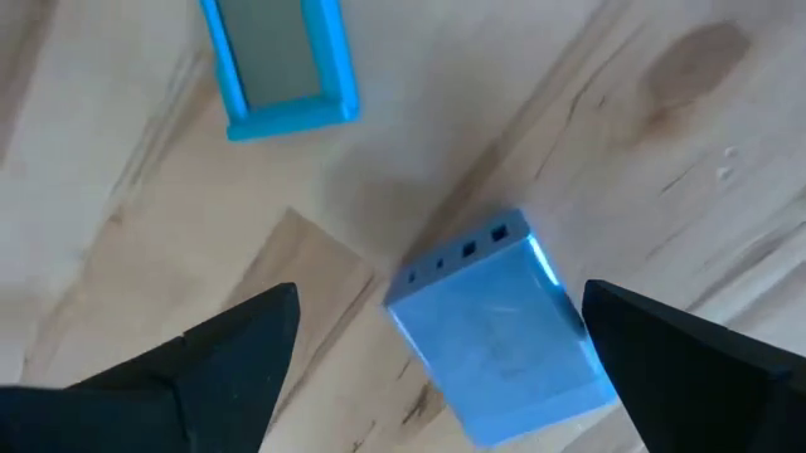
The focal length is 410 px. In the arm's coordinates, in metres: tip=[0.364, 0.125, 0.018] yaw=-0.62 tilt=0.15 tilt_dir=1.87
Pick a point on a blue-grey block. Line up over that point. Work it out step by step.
Blue-grey block: at (496, 327)
Going straight down, the gripper lands at: (451, 295)
Offset right in the image ≈ 0.012 m
Offset up in the image ≈ -0.008 m
Image right, in the arm's axes = (cos(yaw), sin(yaw)) = (cos(-0.62), sin(-0.62)) = (0.814, -0.581)
Image up, in the arm's axes = (-sin(yaw), cos(yaw)) = (0.581, 0.814)
Move = offset right × image right + offset up × image up = 0.012 × (0.814, -0.581) + (-0.008) × (0.581, 0.814) = (0.005, -0.013) m
New position = tip + move = (0.364, 0.125) + (0.005, -0.013) = (0.369, 0.112) m
Distance to move = √(0.005² + (-0.013)²) = 0.014 m
Lined up before the move (within 0.02 m)? 0.014 < 0.02, so yes
